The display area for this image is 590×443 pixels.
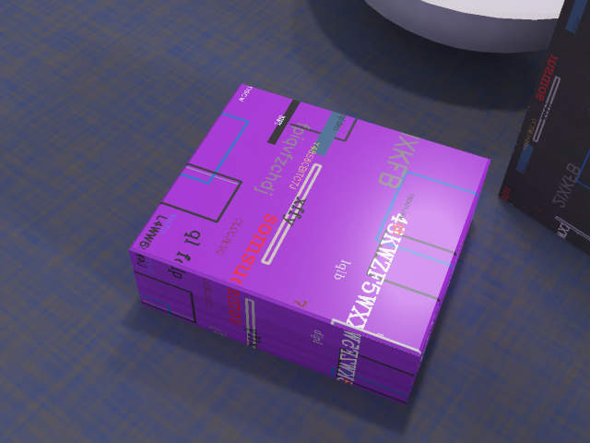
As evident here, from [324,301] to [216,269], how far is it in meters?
0.03

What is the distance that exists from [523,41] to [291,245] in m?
0.12

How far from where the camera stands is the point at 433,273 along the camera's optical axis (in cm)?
22.1

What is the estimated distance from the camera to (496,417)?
0.23 m

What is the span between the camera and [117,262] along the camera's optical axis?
258 mm

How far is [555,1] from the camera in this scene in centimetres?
34.0

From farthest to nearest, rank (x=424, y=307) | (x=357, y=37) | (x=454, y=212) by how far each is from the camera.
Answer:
(x=357, y=37), (x=454, y=212), (x=424, y=307)

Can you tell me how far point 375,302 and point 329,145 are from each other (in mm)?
58

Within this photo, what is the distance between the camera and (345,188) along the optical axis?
0.24 meters

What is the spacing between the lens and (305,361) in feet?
0.76

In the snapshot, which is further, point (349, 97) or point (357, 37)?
point (357, 37)

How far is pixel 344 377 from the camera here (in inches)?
9.09

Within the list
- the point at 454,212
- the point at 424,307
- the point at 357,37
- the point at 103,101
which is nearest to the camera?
the point at 424,307

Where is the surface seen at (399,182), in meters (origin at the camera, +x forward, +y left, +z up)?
(0.242, -0.031, 0.012)

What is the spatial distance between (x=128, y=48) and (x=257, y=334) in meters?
0.15

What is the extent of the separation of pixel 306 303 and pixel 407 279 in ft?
0.09

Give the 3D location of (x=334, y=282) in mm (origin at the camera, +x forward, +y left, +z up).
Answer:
(219, -11, -17)

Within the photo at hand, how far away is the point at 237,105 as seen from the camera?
0.854 ft

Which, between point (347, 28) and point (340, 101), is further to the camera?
point (347, 28)

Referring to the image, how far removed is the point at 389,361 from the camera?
0.21m

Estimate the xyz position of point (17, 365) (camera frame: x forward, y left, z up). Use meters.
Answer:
(0.235, 0.080, -0.042)

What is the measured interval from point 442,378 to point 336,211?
0.189ft
